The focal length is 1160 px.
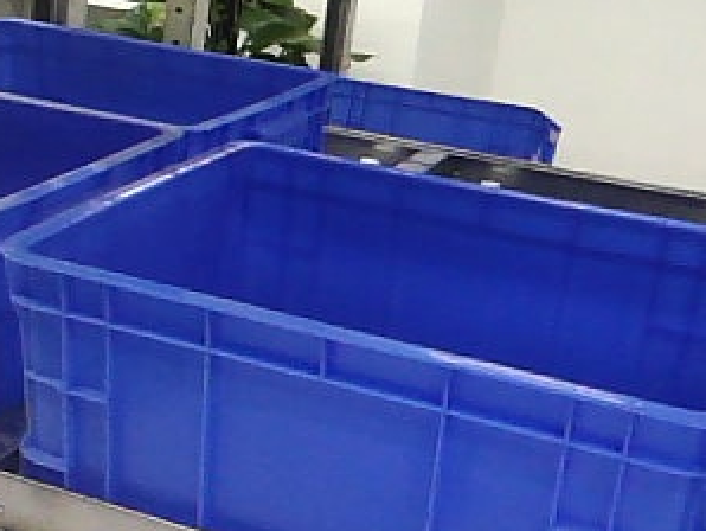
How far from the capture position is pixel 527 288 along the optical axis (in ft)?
2.894

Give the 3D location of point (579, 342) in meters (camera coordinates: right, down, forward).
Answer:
(0.170, 0.058, 0.877)

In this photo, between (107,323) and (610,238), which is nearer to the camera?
(107,323)

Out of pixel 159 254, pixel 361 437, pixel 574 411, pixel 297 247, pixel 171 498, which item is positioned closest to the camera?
pixel 574 411

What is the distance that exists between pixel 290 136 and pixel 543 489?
0.633 m

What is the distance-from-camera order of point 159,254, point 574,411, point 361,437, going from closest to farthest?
point 574,411 < point 361,437 < point 159,254

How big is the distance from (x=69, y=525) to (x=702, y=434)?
0.380 m

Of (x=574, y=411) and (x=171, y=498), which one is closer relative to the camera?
(x=574, y=411)

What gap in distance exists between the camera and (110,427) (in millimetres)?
686

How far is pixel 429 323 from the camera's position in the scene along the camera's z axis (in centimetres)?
91.6

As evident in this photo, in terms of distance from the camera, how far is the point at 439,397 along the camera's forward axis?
0.597m

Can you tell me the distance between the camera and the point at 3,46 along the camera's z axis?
4.589 feet

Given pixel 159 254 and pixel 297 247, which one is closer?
pixel 159 254

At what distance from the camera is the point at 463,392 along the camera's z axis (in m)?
0.591

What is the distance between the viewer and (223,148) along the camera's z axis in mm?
928

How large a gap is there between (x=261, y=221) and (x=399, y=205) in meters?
0.119

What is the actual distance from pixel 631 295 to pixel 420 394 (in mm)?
308

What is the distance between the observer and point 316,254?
3.087 ft

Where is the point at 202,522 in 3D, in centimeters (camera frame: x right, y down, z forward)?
(-8.9, 15.2, 68.2)

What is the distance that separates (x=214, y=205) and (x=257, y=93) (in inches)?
15.42

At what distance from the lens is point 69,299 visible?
2.181 feet

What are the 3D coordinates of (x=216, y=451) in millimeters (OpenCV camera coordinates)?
(-78, 107, 663)

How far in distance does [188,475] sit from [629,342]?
0.360m
